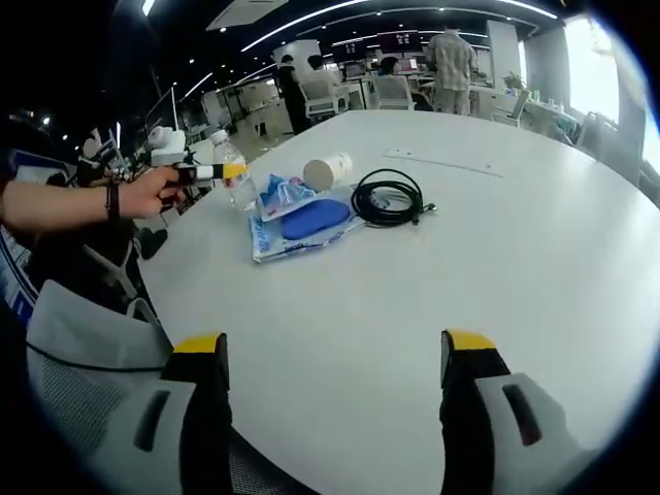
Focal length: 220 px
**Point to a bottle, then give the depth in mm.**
(242, 190), 400 millimeters

